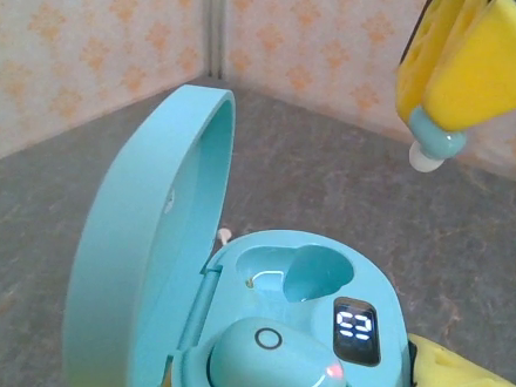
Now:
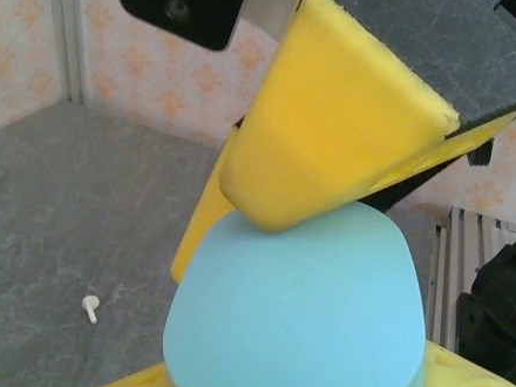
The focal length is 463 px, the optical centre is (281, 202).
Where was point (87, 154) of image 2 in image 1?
hidden
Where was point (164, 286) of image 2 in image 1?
[287, 229]
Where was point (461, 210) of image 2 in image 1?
out of view
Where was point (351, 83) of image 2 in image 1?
moved
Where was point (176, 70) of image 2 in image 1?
[306, 47]
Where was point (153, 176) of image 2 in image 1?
[280, 140]
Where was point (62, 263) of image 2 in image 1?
hidden
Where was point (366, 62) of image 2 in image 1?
moved
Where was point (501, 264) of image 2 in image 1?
out of view
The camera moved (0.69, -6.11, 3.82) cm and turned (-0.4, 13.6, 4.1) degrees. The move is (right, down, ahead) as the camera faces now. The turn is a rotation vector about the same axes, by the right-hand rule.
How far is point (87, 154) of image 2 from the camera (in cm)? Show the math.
Same point in image 1: hidden, so can't triangulate
Estimated depth ≈ 71.8 cm
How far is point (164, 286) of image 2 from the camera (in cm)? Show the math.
Same point in image 1: (287, 229)
Lens distortion: small
With the camera's turn undone = (287, 229) rotated by (0.4, -13.6, -4.1) degrees = (177, 230)
Parallax in y = 230 - 286 = -56 px
Pixels from centre = 230 - 202 = 28 px
Depth = (focal length × move down - pixels from centre × move ahead) / parallax = (463 × (-6.11) - 28 × 3.82) / (-56) = (-2828.93 - 106.96) / (-56) = -2935.89 / (-56) = 52.4 cm
